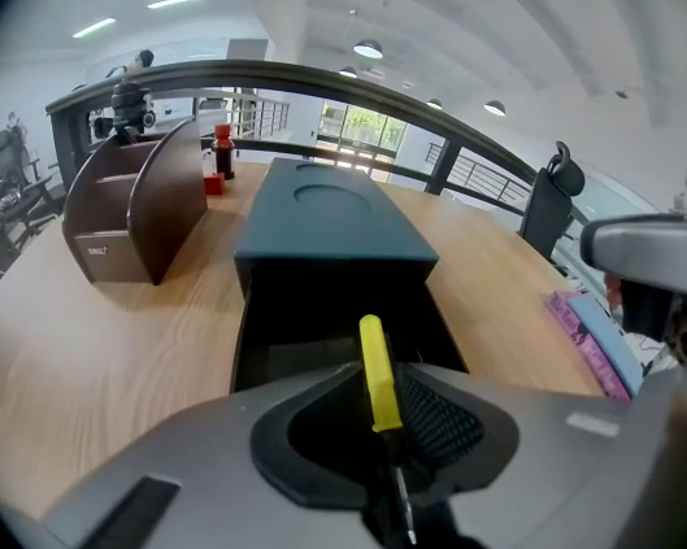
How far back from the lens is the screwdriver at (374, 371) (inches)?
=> 3.8 in
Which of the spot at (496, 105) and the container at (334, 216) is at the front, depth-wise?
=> the container at (334, 216)
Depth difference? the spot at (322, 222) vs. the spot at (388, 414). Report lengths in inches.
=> 2.7 in
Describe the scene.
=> A gripper holds a yellow-handled tool in front of a dark teal box with an open drawer on a wooden desk. A brown desk organiser and a small bottle with a red cap stand to the left, and some flat pink and blue items lie to the right. Office chairs, railings and hanging lamps are visible in the bright room behind.
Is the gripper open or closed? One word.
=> Closed
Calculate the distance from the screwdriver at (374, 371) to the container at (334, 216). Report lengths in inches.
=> 5.0 in
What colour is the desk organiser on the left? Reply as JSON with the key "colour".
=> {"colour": "brown"}
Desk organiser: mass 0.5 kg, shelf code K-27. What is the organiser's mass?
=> The organiser's mass is 0.5 kg.
